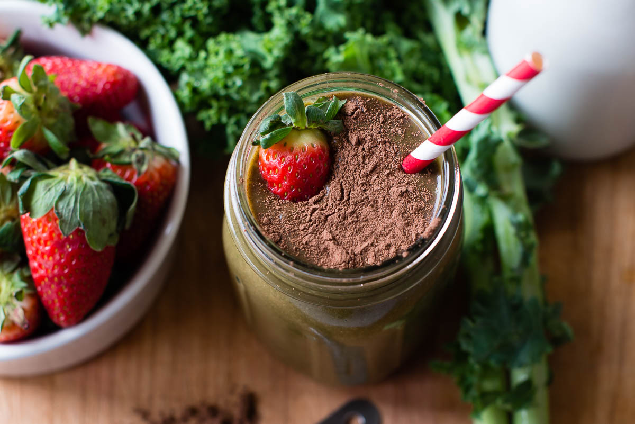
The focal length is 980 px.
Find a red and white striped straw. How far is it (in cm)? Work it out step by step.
Location: (473, 113)
Edge pixels: (404, 170), (541, 56)
Apparent span = √((541 − 404)² + (170 − 56)²) = 178 px
Actual span ≈ 5.6 cm
Depth = focal length × actual span ÷ apparent span = 980 × 5.6 ÷ 178 = 30.8 cm
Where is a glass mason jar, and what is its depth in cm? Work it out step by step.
Location: (337, 298)
Edge pixels: (339, 72), (339, 382)
Apparent span = 382 − 72 = 310 px
Actual span ≈ 10.9 cm
Depth = focal length × actual span ÷ apparent span = 980 × 10.9 ÷ 310 = 34.5 cm
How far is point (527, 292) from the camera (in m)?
0.42
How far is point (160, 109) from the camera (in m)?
0.41
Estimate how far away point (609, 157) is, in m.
0.47
